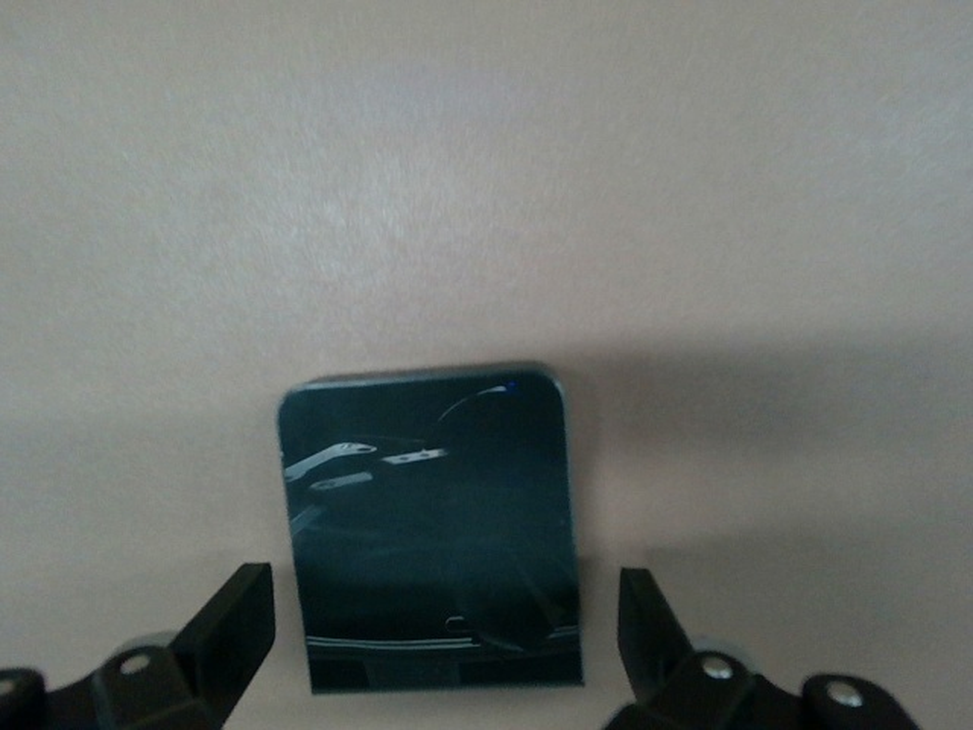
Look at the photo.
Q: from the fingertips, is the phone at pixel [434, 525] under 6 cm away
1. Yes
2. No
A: 1. Yes
